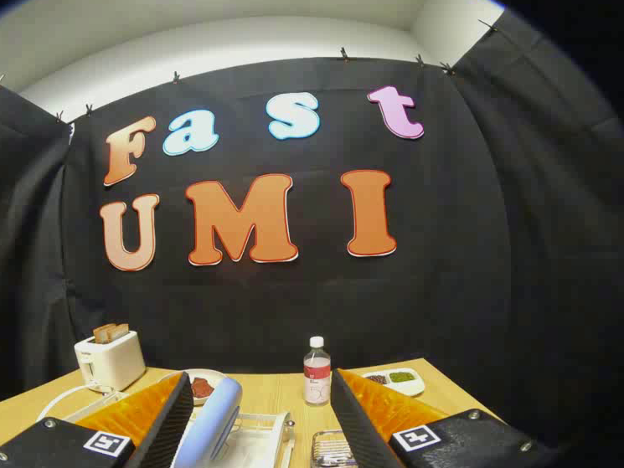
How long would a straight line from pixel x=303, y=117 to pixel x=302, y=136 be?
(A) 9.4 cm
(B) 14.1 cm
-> (A) 9.4 cm
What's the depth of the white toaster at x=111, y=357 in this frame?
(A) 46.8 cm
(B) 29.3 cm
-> (A) 46.8 cm
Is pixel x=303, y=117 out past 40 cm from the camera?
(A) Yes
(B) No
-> (A) Yes
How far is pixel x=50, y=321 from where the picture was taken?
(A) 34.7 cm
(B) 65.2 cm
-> (B) 65.2 cm
